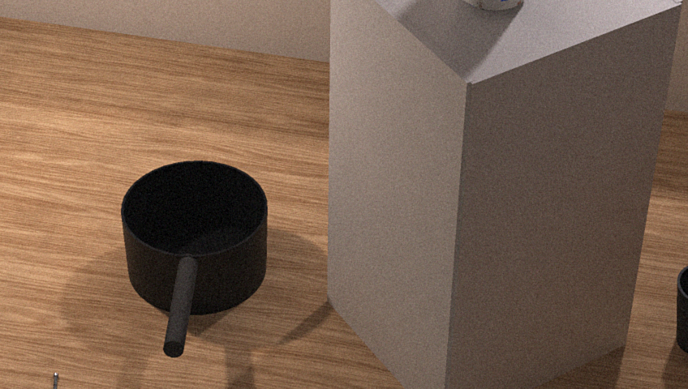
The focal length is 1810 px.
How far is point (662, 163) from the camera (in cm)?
232.2
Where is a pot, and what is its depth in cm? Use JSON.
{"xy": [195, 225], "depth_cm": 221.1}
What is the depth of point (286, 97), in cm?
241.5
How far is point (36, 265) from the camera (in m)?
2.16
